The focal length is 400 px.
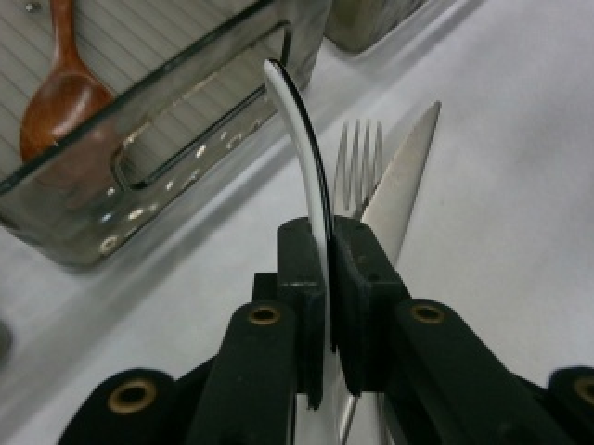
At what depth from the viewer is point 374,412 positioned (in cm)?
15.8

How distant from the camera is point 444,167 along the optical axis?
0.687ft

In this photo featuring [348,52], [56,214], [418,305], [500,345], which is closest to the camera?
[418,305]

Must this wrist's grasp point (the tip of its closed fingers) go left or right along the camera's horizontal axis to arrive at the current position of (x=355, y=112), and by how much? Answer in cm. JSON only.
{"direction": "right", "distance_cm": 2.4}

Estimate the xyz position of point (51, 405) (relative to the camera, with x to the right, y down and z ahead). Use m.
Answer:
(-0.089, 0.066, 0.142)

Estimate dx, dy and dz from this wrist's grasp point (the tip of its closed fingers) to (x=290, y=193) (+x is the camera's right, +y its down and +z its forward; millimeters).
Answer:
(-10, -21, 76)

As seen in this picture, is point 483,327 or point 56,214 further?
point 483,327

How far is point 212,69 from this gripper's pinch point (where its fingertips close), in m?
0.067

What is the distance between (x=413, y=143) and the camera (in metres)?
0.199

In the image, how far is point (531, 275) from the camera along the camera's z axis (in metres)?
0.194

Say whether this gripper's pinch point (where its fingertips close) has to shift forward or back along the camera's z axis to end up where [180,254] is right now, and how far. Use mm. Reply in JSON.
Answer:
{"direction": "forward", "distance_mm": 56}

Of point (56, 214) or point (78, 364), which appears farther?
point (78, 364)

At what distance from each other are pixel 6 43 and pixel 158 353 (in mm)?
169

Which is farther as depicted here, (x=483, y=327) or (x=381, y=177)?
(x=381, y=177)

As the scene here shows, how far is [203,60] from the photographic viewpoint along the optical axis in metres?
0.121

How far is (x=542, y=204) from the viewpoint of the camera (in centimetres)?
21.1

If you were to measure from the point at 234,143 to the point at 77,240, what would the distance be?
3.13 inches

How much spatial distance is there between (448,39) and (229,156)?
0.515 ft

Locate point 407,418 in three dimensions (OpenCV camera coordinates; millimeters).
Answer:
(18, 33, 67)

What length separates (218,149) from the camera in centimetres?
17.5

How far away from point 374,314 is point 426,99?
0.184 meters

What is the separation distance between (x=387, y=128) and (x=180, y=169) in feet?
0.366

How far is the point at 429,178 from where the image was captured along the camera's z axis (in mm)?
206

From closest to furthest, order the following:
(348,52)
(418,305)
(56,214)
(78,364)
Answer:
(418,305), (56,214), (78,364), (348,52)

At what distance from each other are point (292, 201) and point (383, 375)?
0.396 ft

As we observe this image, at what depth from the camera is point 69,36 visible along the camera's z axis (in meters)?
0.194

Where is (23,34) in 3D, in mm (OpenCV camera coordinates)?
(-137, -94, 196)
